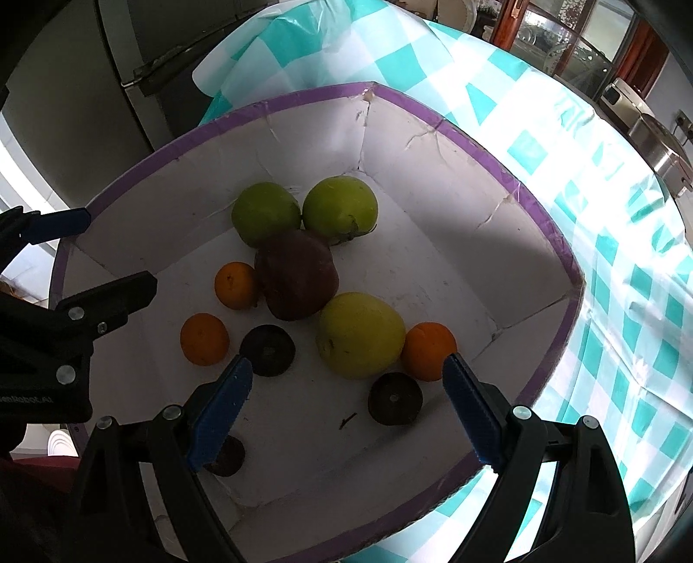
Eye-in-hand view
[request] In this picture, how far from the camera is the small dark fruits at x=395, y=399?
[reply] 17.7 cm from the camera.
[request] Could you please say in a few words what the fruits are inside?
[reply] A white box with a purple rim
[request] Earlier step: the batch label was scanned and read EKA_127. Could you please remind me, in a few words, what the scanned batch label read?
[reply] EKA_127
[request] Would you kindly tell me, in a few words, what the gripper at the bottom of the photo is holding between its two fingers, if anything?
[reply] It isn't holding anything
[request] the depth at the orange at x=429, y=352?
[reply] 18.0 cm.
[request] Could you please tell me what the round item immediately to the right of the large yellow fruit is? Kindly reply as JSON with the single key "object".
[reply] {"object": "orange"}
